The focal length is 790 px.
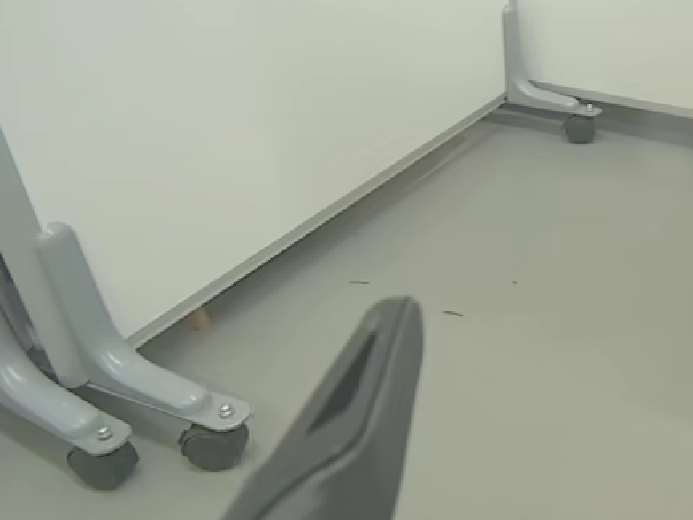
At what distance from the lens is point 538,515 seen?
0.649 m

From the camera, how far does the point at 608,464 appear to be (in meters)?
0.679

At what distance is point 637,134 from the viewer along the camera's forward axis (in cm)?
124.0

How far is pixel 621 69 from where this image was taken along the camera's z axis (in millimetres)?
1229

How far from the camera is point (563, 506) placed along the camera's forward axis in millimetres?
653
